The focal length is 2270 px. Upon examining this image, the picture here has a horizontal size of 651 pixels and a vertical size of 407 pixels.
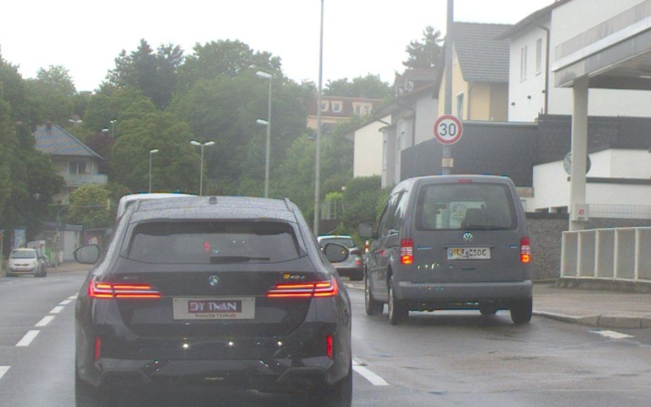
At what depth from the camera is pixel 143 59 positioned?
47.4 ft

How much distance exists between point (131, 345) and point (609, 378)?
20.1ft

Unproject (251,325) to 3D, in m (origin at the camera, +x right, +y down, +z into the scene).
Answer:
(-0.46, 0.76, 14.32)

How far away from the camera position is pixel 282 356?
46.8 ft

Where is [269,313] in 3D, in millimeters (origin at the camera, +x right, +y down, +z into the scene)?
(-350, 685, 14295)

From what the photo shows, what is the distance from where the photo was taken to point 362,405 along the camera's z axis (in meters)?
14.4

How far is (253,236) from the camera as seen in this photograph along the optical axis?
14301 millimetres

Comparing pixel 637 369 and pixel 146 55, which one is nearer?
pixel 146 55

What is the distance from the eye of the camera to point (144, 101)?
14343 millimetres

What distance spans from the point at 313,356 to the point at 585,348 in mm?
9129

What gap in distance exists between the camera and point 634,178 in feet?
190

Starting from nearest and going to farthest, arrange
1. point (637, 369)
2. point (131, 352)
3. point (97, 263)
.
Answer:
point (131, 352) → point (97, 263) → point (637, 369)

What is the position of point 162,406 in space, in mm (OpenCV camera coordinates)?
(-1021, 1267, 14272)

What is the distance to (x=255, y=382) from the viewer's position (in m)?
14.3

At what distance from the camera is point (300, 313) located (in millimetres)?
14391

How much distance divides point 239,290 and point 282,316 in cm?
32

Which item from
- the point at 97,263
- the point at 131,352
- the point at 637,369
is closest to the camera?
the point at 131,352

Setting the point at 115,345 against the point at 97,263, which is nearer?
the point at 115,345

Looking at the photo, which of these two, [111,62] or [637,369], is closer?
[111,62]

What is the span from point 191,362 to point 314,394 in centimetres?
80

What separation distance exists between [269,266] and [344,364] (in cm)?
79

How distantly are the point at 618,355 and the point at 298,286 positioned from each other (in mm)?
7859

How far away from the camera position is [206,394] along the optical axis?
14.4 meters
